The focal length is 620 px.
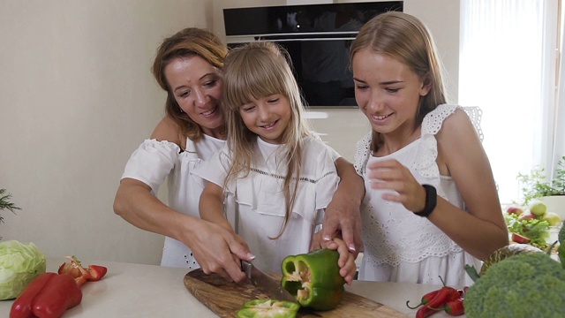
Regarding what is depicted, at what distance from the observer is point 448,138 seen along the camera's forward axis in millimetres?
1578

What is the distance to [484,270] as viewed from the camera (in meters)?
1.13

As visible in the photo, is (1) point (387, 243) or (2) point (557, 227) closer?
(1) point (387, 243)

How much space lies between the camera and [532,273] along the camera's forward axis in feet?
2.28

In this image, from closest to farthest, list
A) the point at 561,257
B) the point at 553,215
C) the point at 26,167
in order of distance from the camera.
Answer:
1. the point at 561,257
2. the point at 26,167
3. the point at 553,215

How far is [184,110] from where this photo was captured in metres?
1.88

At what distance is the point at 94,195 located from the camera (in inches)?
116

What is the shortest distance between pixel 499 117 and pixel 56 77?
311cm

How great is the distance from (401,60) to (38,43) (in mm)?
1683

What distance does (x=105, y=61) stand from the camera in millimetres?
3086

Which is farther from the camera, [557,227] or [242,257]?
[557,227]

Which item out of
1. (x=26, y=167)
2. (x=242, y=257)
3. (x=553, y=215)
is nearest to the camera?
(x=242, y=257)

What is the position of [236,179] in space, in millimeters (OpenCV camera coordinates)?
(-132, 59, 1777)

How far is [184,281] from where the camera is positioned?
154 cm

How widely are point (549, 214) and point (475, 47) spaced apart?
1346 millimetres

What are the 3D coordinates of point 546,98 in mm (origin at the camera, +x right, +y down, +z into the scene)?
(1872, -430, 4426)

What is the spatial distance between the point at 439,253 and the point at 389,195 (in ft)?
1.62

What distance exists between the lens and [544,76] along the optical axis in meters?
4.39

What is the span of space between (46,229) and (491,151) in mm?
3172

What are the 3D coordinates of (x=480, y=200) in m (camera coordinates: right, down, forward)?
(0.49, 0.10, 1.53)

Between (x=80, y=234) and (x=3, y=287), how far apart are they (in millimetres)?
1429

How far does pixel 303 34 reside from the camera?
12.9 feet

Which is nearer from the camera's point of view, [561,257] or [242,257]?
[561,257]
